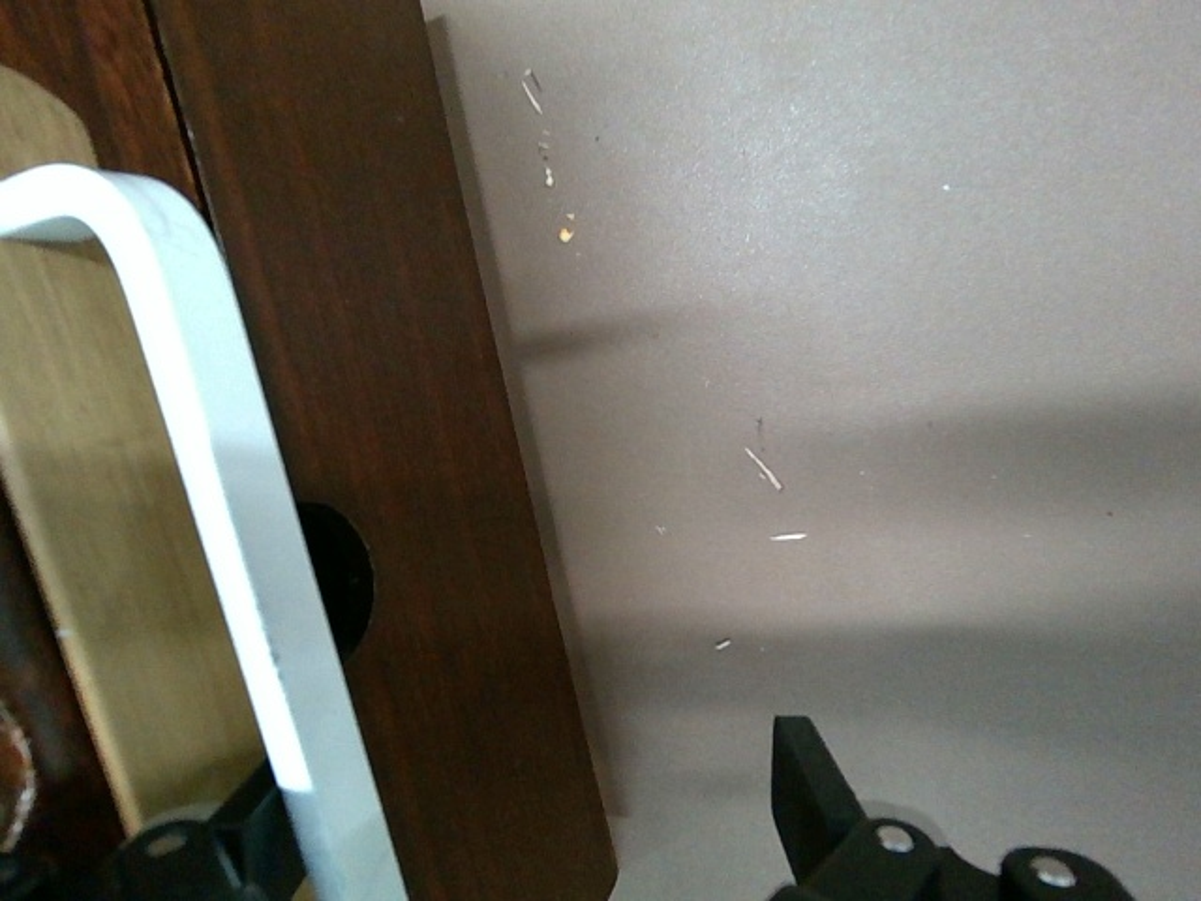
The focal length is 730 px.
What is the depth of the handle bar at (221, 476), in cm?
11.8
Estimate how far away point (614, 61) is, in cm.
22.1
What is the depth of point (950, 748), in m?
0.23
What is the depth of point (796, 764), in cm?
12.8
